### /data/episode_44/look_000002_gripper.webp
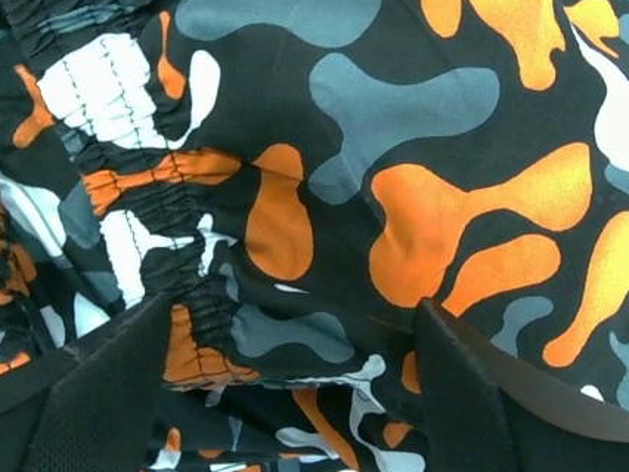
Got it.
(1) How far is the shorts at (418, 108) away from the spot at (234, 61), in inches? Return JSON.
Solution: {"result_in": 1.8}
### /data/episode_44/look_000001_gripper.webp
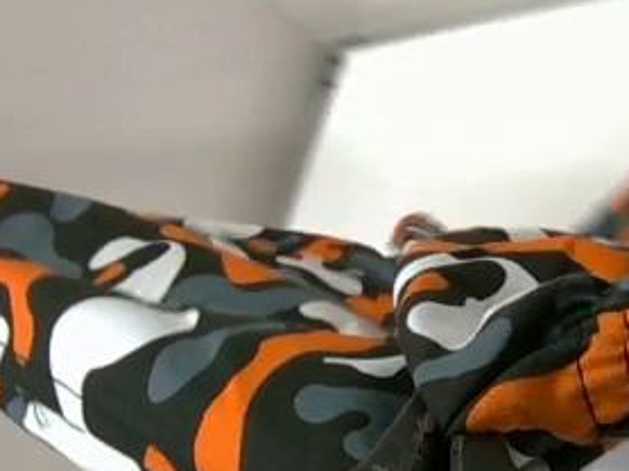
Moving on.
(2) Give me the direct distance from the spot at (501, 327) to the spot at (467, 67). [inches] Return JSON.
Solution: {"result_in": 30.1}
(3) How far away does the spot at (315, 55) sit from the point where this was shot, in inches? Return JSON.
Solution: {"result_in": 42.9}
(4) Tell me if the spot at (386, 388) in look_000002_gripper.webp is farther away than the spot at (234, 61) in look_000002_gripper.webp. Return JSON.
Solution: {"result": true}
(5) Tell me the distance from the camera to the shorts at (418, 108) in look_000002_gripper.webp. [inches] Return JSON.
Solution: {"result_in": 5.5}
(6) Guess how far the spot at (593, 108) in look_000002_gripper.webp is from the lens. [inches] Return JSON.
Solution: {"result_in": 5.9}
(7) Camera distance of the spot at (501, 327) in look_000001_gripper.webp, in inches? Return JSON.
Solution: {"result_in": 5.2}
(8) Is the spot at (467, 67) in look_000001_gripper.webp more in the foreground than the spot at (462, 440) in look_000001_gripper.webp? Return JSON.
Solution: {"result": false}
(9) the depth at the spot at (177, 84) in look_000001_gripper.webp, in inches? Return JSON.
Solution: {"result_in": 38.3}
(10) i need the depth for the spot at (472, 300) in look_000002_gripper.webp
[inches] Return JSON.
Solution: {"result_in": 6.3}
